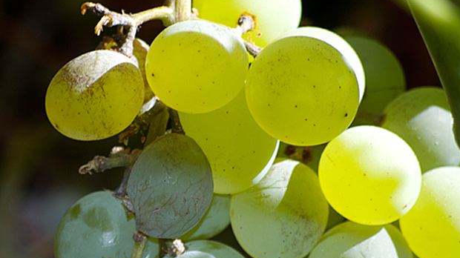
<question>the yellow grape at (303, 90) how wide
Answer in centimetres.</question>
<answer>Roughly 1.7 centimetres.</answer>
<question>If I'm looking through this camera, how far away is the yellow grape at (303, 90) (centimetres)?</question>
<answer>Roughly 12.9 centimetres.</answer>
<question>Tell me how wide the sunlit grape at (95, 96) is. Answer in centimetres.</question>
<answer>Roughly 1.5 centimetres.</answer>
